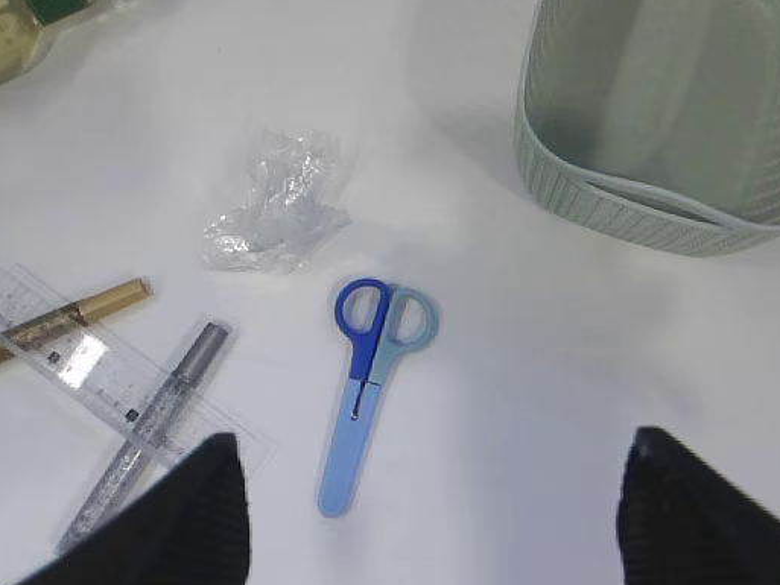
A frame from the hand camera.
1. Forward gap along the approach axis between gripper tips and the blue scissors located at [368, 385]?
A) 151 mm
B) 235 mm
B
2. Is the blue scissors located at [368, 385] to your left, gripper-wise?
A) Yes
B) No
A
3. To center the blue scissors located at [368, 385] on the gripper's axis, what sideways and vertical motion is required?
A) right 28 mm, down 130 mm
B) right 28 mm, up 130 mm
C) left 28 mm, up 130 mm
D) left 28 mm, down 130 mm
D
